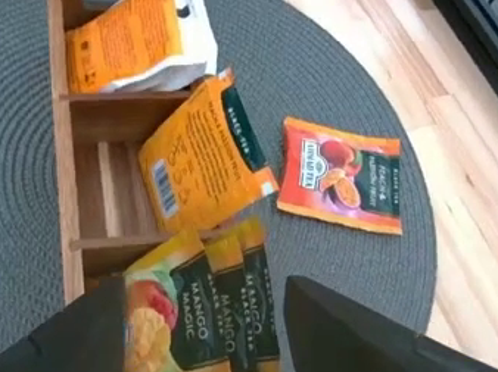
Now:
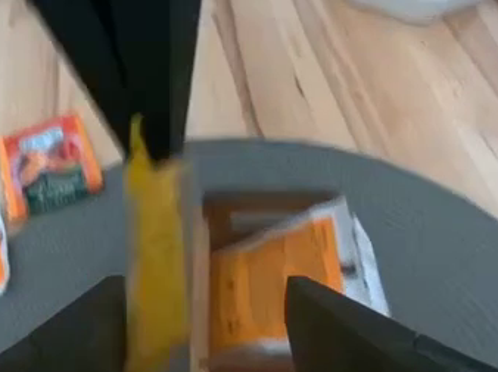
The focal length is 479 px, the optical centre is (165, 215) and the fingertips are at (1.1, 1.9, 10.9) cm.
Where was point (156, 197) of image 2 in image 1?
out of view
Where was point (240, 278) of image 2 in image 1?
[93, 37]
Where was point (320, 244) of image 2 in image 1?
out of view
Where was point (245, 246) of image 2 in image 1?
[96, 14]
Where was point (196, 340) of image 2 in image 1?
[56, 83]
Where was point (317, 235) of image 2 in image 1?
out of view
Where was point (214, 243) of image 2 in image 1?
[68, 20]
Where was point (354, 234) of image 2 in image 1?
out of view
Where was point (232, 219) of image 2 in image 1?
out of view
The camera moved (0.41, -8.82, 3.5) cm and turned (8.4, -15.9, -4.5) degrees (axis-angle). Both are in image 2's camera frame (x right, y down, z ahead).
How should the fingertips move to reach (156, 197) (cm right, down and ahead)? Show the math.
Match in image 1: out of view, so can't triangulate
Depth ~ 9.6 cm
Right of the camera = (x - centre x) * depth / focal length = (156 - 165) * 9.6 / 479 = -0.2 cm
Down from the camera = (y - centre y) * depth / focal length = (197 - 215) * 9.6 / 479 = -0.4 cm
From the fingertips = (right, down, depth) - fingertips = (-0.2, -0.4, 9.6) - (1.1, 1.9, 10.9) = (-1.3, -2.3, -1.3) cm
If I closed now, would that point be between the fingertips? no
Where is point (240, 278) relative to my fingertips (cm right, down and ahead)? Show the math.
Match in image 1: (93, 37)
Lens distortion: small
Corrected for the turn = (93, 37) rotated by (-8.4, 15.9, 4.5) degrees = (238, 114)
Parallax in y = 114 - 278 = -164 px
Pixels from centre = 114 - 215 = -101 px
Depth = (focal length * move down - pixels from centre * move ahead) / parallax = (479 * (-8.82) - (-101) * 3.5) / (-164) = (-4224.78 - (-353.5)) / (-164) = -3871.28 / (-164) = 23.6 cm
Right of the camera = (x - centre x) * depth / focal length = (240 - 165) * 23.6 / 479 = 3.7 cm
Down from the camera = (y - centre y) * depth / focal length = (278 - 215) * 23.6 / 479 = 3.1 cm
From the fingertips = (right, down, depth) - fingertips = (3.7, 3.1, 23.6) - (1.1, 1.9, 10.9) = (2.6, 1.2, 12.7) cm
If I closed now, would that point be between the fingertips? no
